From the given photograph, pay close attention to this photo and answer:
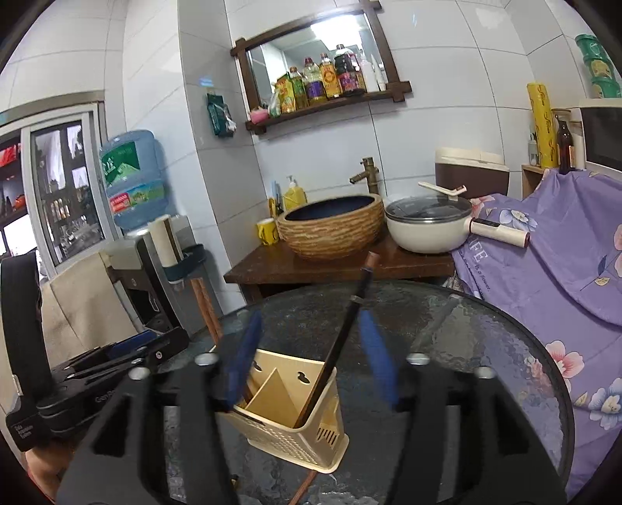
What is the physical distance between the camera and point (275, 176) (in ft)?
3.76

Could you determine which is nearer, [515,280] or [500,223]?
[515,280]

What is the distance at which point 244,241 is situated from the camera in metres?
1.01

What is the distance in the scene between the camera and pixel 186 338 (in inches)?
6.57

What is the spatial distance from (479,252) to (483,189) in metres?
0.26

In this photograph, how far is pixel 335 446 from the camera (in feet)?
0.64

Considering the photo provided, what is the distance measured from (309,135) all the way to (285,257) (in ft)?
1.88

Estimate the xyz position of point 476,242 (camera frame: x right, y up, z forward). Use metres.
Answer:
(0.467, 0.022, 0.558)

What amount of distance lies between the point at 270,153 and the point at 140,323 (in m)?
1.06

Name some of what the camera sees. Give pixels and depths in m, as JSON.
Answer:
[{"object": "slim black chopstick", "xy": [342, 334], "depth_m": 0.176}]

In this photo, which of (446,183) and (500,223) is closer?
(500,223)

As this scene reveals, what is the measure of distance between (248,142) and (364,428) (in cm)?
119.3

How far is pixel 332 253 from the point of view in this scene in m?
0.75

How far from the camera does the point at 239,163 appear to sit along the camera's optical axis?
100.4 centimetres

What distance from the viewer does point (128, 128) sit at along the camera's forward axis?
83.8cm

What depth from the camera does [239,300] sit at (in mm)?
992

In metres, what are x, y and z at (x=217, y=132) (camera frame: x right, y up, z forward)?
(-0.373, 0.475, 0.827)

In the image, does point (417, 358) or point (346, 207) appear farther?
point (346, 207)
